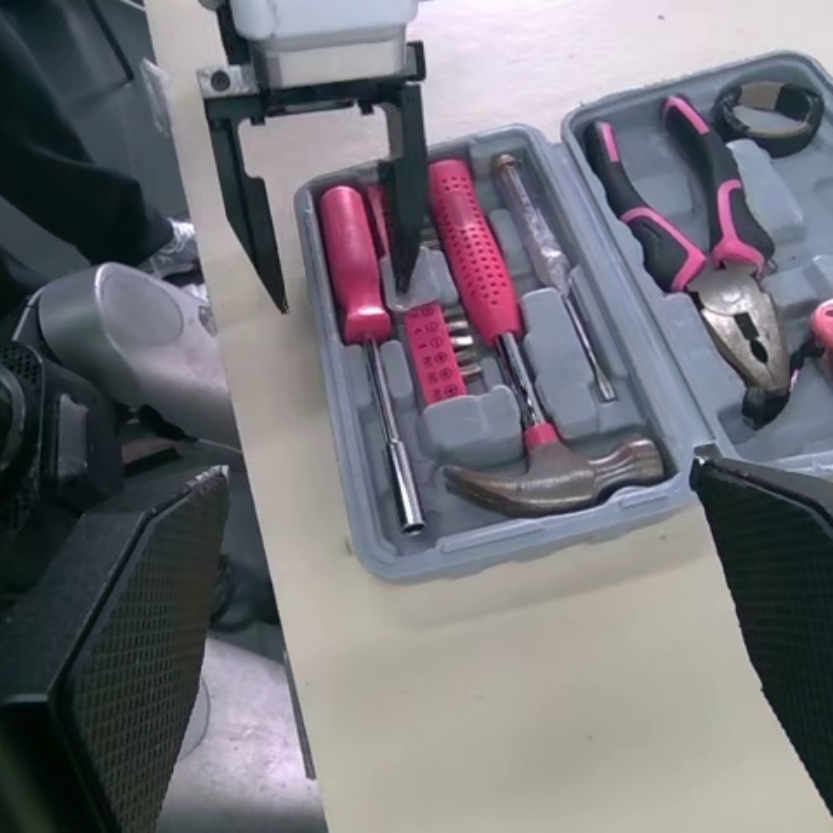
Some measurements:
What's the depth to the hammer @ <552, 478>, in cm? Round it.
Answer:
24 cm.
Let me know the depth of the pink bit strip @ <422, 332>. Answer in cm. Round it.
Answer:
28 cm.
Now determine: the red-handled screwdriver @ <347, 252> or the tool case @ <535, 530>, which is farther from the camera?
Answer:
The red-handled screwdriver.
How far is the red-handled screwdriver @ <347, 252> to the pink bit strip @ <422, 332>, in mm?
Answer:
53 mm.
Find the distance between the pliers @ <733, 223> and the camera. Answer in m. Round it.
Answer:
0.28 m.
